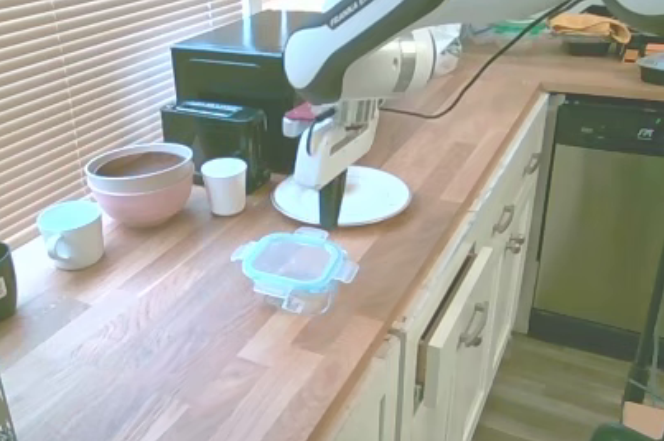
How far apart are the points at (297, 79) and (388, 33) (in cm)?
13.6
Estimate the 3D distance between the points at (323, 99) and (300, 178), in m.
0.15
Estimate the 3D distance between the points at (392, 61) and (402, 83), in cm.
3.2
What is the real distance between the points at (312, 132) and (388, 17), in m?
0.23
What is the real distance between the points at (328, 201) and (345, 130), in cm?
11.5
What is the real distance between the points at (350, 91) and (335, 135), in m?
0.12
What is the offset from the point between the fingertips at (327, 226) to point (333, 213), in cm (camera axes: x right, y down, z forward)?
0.7, -2.0, -2.7
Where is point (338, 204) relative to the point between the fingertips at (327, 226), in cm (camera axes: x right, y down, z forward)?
1.5, -3.2, -1.9
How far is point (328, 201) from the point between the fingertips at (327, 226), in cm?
5.0
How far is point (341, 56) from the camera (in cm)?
65.9
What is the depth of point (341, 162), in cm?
88.5
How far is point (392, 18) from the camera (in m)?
0.59
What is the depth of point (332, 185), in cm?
90.9
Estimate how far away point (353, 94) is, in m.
0.72
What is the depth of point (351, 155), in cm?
91.2
